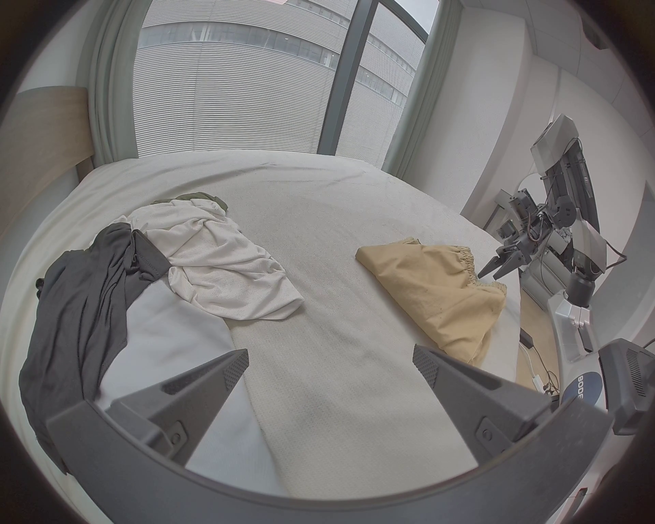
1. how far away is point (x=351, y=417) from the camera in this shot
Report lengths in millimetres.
132 mm
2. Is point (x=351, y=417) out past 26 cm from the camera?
no
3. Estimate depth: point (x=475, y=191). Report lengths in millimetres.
1466 mm
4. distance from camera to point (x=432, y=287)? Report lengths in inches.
9.2 in
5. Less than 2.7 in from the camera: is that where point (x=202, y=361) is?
no
